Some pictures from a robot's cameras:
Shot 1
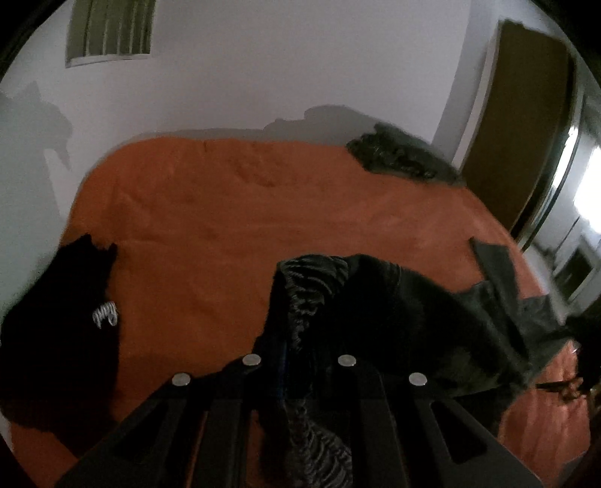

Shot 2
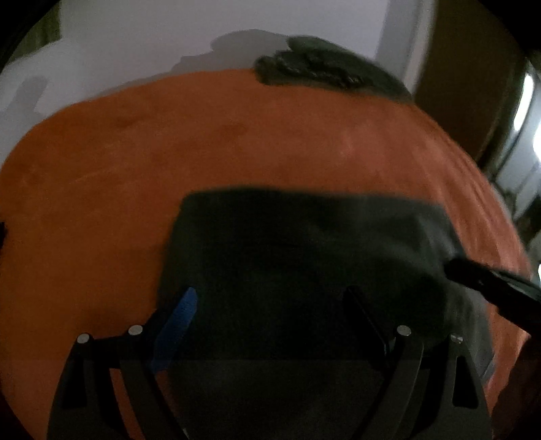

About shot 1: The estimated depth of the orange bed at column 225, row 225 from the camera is 46 centimeters.
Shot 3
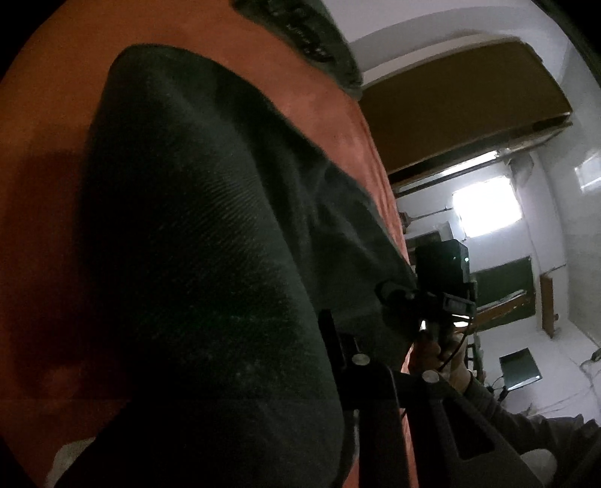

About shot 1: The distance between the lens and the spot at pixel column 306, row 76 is 76 centimeters.
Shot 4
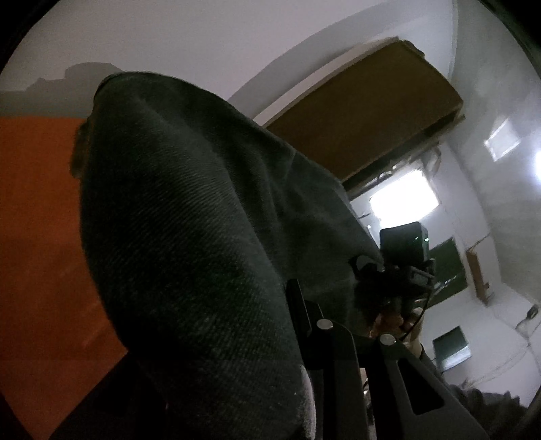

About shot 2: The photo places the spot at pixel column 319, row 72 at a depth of 49 centimeters.
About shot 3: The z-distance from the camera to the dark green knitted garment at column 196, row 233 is 6 centimeters.
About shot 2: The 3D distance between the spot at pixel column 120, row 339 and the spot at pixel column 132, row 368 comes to 2 centimeters.
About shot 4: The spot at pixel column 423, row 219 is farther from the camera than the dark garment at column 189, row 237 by 262 centimeters.
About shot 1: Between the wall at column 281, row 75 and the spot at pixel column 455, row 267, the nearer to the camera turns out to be the spot at pixel column 455, row 267.
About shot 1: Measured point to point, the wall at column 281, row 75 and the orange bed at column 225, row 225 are 72 centimeters apart.
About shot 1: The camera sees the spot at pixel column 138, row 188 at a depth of 47 centimeters.
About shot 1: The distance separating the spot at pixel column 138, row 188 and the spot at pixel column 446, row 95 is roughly 154 centimeters.
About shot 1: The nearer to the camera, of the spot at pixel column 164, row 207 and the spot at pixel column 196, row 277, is the spot at pixel column 196, row 277.
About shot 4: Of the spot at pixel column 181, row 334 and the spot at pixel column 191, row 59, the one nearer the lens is the spot at pixel column 181, row 334.
